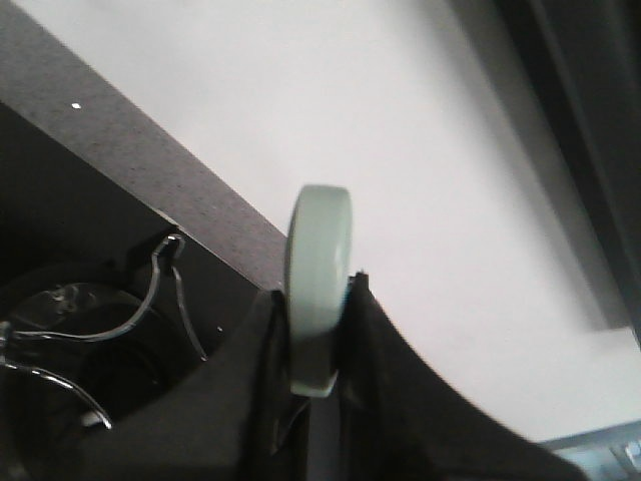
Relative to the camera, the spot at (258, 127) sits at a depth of 46.7cm.
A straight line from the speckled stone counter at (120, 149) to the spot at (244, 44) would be 13.5cm long.
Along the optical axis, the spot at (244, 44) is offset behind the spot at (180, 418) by 33.9cm.
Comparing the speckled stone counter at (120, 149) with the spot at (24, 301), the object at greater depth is the speckled stone counter at (120, 149).
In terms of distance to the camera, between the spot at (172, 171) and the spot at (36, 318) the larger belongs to the spot at (172, 171).
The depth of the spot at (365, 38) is 39.9cm.
